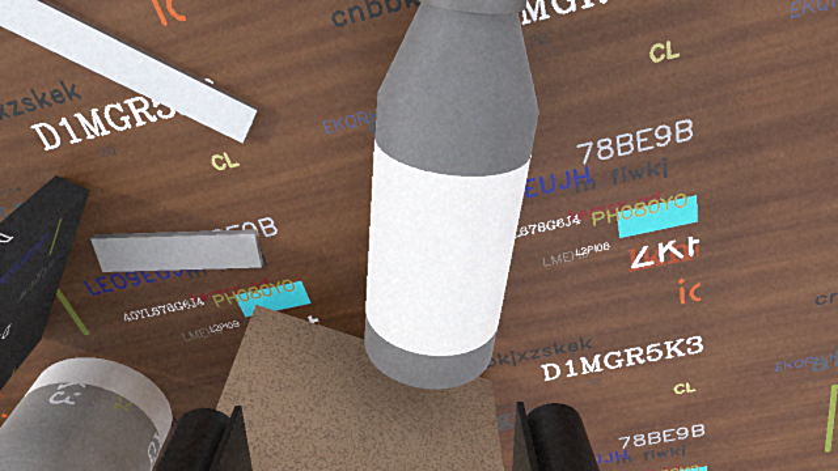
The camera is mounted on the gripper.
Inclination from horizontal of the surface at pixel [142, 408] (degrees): 89
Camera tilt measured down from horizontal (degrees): 59
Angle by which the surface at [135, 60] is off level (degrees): 0
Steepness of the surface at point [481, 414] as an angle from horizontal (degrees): 90
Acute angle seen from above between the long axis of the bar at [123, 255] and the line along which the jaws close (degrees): 1
